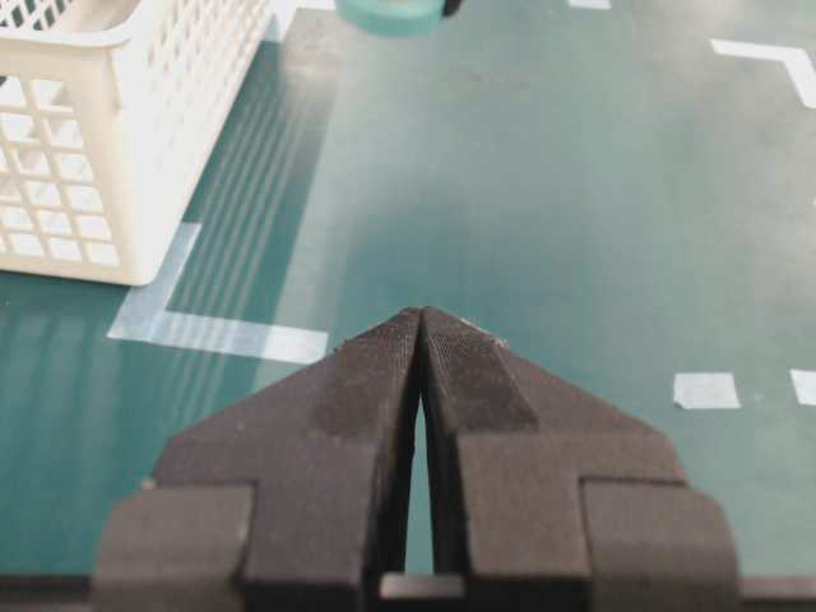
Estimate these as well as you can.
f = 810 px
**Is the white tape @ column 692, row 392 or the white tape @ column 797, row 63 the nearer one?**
white tape @ column 692, row 392

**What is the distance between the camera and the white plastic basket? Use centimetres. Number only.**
27.4

